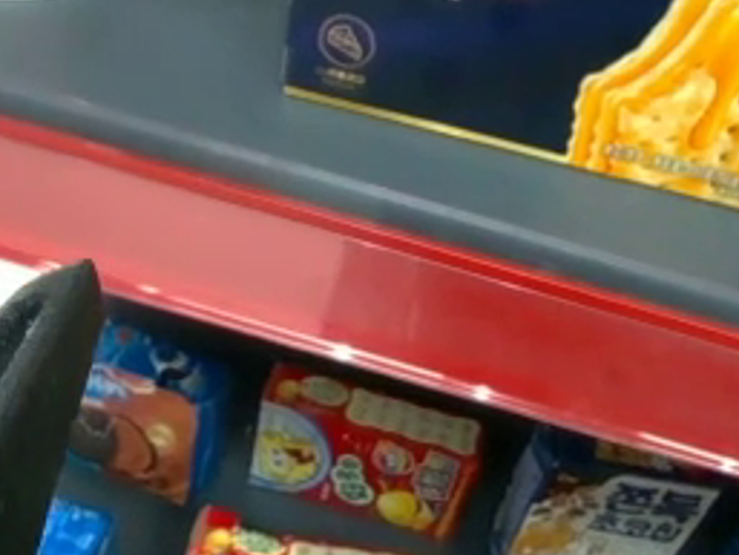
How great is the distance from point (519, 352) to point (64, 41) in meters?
0.156

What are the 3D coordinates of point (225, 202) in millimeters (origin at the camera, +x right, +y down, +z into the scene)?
(-38, -19, 253)

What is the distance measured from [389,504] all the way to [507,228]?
386 mm

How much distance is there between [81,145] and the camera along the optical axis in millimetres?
255

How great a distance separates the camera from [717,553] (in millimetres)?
631

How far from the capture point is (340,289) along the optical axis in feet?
0.837

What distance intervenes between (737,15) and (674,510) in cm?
35.4

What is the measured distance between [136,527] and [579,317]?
1.313ft

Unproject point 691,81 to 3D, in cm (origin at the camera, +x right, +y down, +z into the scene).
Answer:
(8.6, -5.2, 25.7)

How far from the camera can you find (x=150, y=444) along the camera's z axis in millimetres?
581

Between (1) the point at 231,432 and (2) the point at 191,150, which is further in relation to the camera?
(1) the point at 231,432

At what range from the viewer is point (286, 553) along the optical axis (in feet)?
1.651

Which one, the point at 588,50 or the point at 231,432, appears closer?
the point at 588,50

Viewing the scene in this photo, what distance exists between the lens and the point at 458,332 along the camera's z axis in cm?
25.4

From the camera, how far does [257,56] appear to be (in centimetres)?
29.3

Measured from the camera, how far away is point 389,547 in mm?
598

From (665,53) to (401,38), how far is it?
7.0cm

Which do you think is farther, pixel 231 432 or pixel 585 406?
pixel 231 432

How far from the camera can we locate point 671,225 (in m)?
0.269

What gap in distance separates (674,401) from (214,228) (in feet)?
0.431

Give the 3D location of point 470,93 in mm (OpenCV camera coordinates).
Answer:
(28, -51, 269)
